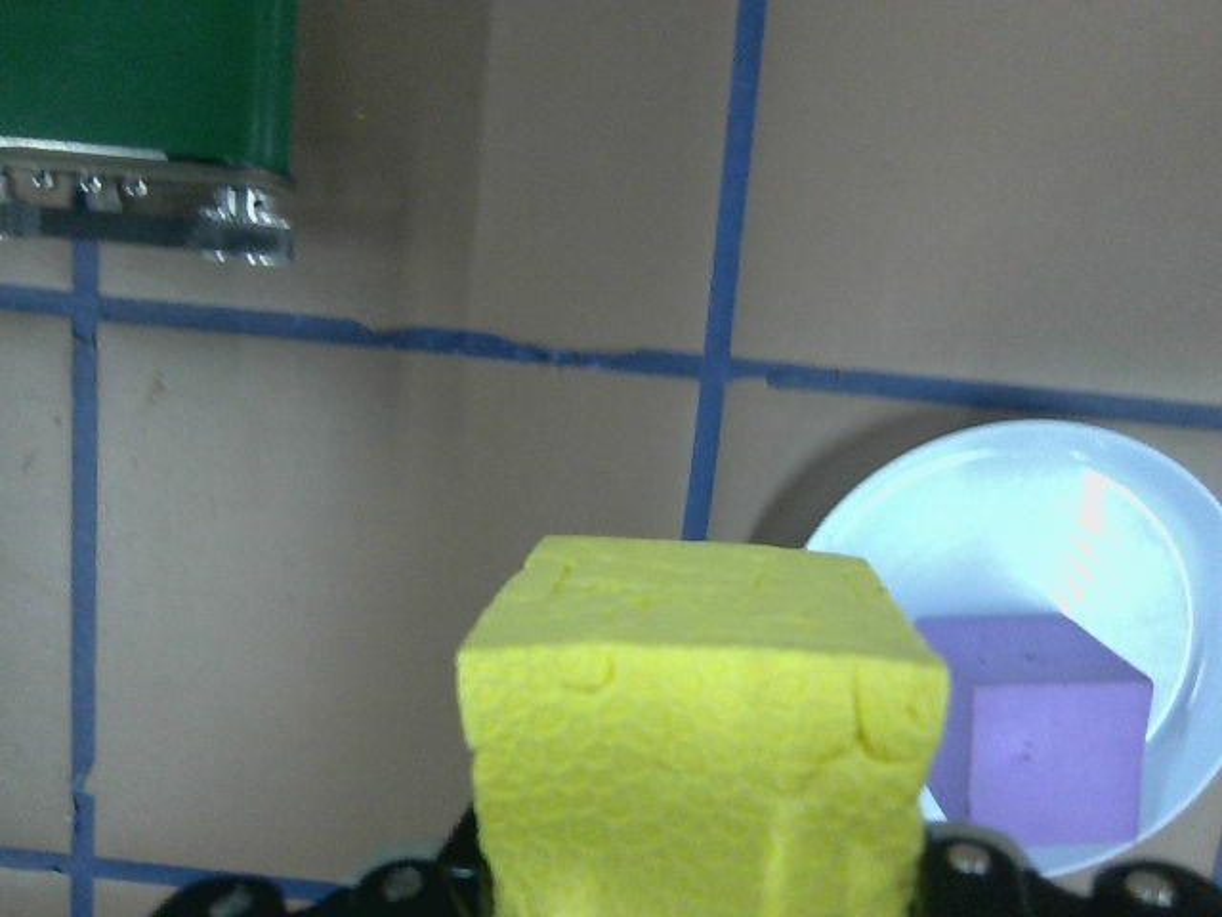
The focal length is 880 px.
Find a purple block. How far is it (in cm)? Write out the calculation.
Location: (1041, 753)
Edges: (1033, 616), (1040, 845)
Size in the image = sqrt((1040 - 1033)^2 + (845 - 616)^2) = 229 px
Physical size ≈ 8.1 cm
Distance = focal length * physical size / size in the image = 880 * 8.1 / 229 = 31.1 cm
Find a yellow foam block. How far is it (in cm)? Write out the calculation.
Location: (701, 721)
Edges: (464, 726), (940, 726)
Size in the image = 940 - 464 = 476 px
Physical size ≈ 6.1 cm
Distance = focal length * physical size / size in the image = 880 * 6.1 / 476 = 11.3 cm
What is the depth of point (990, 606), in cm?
34.3
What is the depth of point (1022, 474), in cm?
33.2
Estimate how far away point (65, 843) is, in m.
0.38
